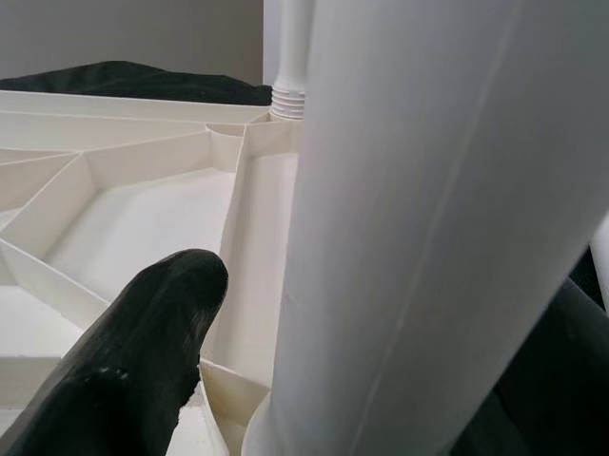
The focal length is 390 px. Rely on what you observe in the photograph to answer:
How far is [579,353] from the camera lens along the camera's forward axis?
0.060 metres

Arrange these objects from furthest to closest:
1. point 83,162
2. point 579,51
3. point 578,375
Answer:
point 83,162, point 578,375, point 579,51

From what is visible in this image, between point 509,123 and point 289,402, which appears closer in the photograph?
point 509,123

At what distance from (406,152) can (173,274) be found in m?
0.053

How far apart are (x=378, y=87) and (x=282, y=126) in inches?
11.47

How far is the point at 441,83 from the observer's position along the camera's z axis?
43 mm

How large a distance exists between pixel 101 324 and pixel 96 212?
210 mm

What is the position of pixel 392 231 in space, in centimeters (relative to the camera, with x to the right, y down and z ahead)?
(1.2, 0.1, 5.2)

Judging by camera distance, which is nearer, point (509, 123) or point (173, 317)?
point (509, 123)

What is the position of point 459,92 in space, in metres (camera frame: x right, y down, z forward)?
(0.017, -0.014, 0.042)

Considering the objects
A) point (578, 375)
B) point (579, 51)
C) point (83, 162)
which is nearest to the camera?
point (579, 51)

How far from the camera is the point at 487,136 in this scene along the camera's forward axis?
4.3 cm

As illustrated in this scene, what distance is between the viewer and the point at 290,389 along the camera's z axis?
0.073 m

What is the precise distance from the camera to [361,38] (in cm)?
4.6

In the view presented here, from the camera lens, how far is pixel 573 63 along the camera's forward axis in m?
0.039

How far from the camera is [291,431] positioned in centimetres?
7.3

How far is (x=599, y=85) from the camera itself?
4.1cm

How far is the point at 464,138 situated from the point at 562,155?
0.038ft

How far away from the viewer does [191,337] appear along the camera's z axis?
0.072 m

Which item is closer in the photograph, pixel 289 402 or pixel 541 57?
pixel 541 57

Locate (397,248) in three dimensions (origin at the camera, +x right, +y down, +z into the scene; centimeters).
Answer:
(1.3, 0.4, 5.3)
